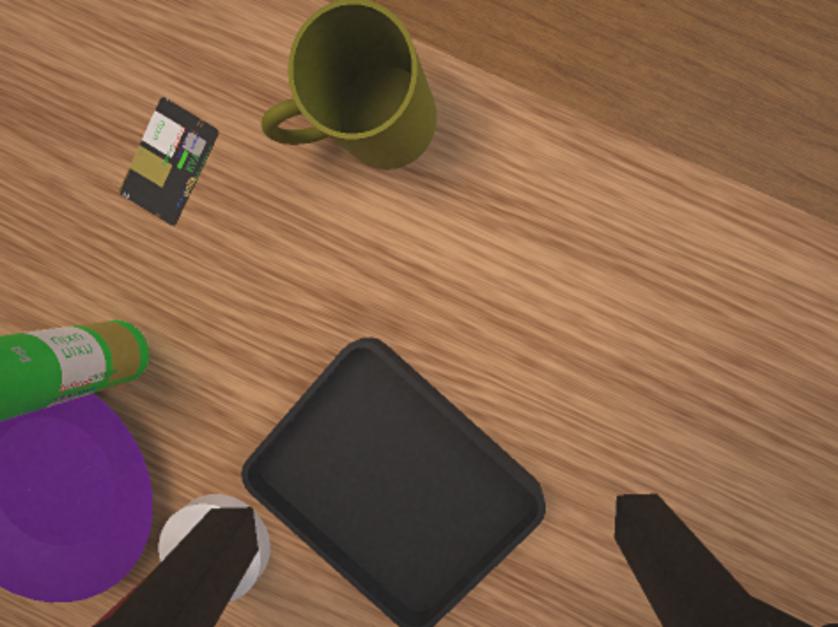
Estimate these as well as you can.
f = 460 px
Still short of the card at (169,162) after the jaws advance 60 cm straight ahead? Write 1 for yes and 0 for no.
0
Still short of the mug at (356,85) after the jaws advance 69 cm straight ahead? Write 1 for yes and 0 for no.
0
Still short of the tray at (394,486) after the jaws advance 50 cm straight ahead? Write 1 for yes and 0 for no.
0
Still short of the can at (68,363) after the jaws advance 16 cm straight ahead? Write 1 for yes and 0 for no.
1
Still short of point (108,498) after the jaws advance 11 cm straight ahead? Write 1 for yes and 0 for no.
1
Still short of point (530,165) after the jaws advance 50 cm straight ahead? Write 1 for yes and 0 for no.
0
